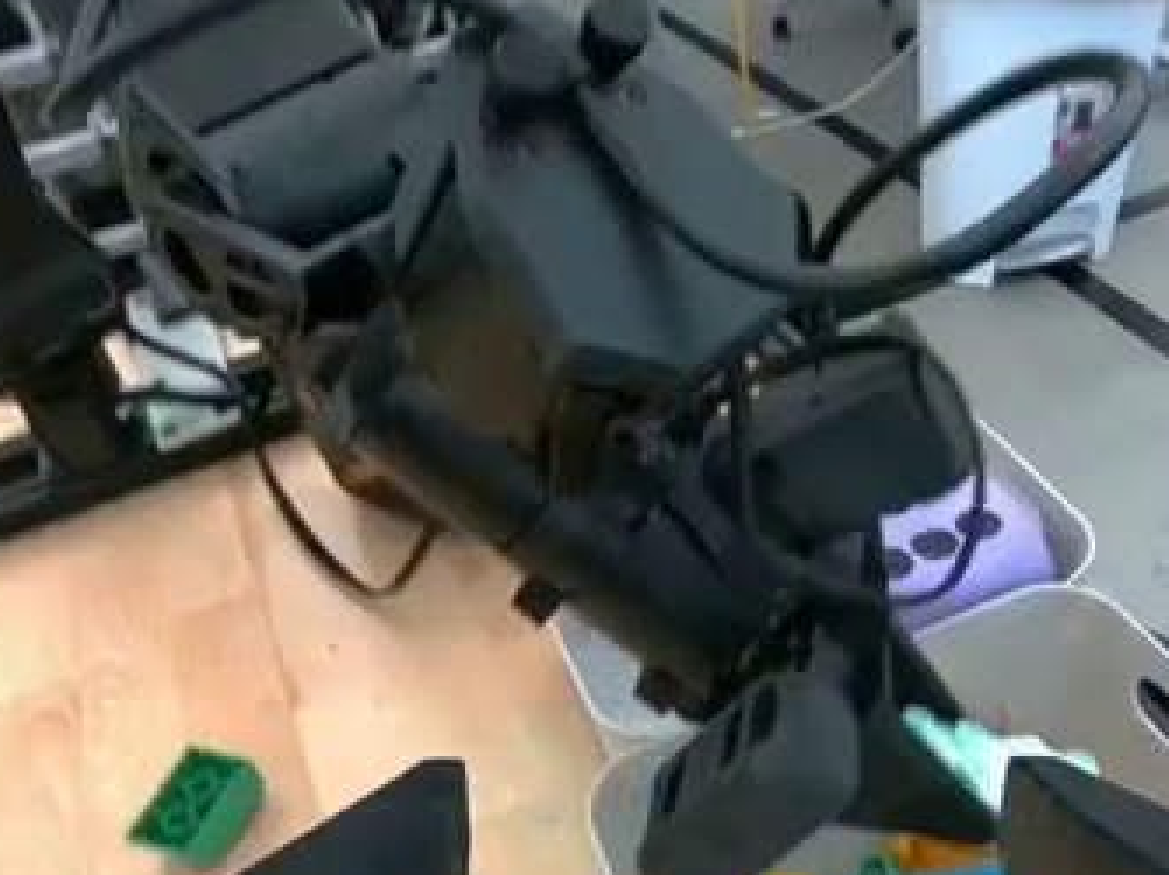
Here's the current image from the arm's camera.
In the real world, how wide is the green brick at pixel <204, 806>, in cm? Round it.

4

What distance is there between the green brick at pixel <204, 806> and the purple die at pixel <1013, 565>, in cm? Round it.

33

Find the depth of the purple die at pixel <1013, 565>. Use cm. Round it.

40

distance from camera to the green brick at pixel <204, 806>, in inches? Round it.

18

